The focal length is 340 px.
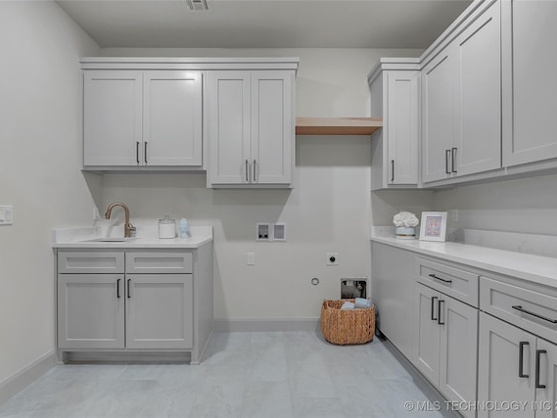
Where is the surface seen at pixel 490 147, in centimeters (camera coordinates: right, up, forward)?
(121, 35, 197)

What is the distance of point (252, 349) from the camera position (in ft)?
9.05

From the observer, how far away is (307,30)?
2905 mm

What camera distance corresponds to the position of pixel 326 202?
3.24 meters

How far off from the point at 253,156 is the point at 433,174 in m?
1.42

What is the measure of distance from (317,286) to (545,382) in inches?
82.2

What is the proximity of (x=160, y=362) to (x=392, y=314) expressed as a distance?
182cm

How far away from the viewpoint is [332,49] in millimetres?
3238

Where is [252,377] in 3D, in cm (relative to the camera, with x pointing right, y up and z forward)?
(-18, -115, 230)

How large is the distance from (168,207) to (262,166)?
1011mm

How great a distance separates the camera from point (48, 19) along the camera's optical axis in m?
2.39

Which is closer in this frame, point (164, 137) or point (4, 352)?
point (4, 352)

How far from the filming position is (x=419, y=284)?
2.19m

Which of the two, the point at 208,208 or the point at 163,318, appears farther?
the point at 208,208

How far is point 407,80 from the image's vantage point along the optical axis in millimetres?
2862

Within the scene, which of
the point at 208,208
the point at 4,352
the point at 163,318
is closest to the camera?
the point at 4,352

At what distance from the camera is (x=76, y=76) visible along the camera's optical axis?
2754mm

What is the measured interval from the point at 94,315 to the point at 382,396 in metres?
2.05

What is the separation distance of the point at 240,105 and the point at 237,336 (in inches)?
79.9

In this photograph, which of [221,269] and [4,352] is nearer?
[4,352]

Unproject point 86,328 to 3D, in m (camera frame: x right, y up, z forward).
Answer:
(-1.41, -0.87, 2.45)

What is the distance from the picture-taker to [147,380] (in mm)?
2266

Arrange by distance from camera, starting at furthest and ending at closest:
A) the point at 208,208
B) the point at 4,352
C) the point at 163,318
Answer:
the point at 208,208, the point at 163,318, the point at 4,352
